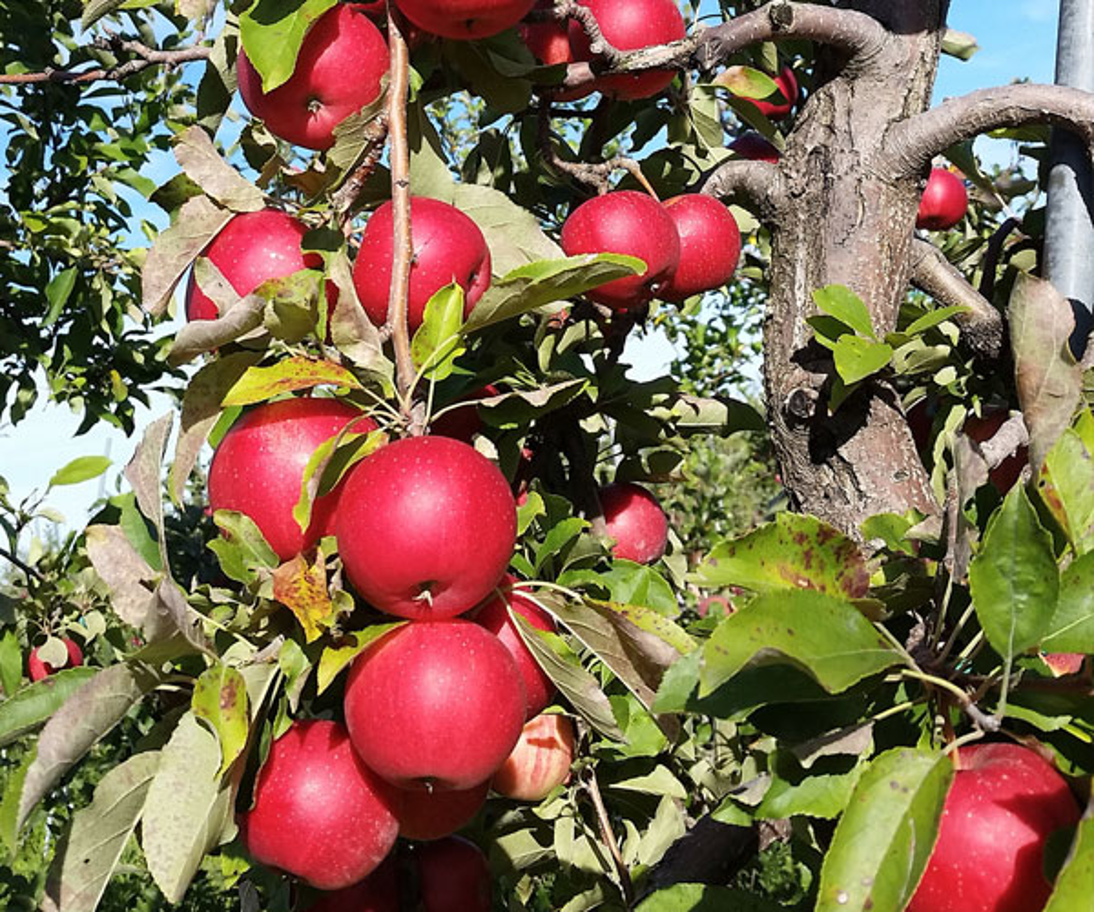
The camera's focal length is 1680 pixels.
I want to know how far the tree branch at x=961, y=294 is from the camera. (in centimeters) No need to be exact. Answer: About 115 cm
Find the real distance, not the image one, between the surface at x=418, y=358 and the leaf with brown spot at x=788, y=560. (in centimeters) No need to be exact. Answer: About 22 cm
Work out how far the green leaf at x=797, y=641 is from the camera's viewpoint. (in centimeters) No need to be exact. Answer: About 68 cm
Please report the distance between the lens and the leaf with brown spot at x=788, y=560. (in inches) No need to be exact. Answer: About 30 in
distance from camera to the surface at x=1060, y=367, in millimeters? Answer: About 766 mm
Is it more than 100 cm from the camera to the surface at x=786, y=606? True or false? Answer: False
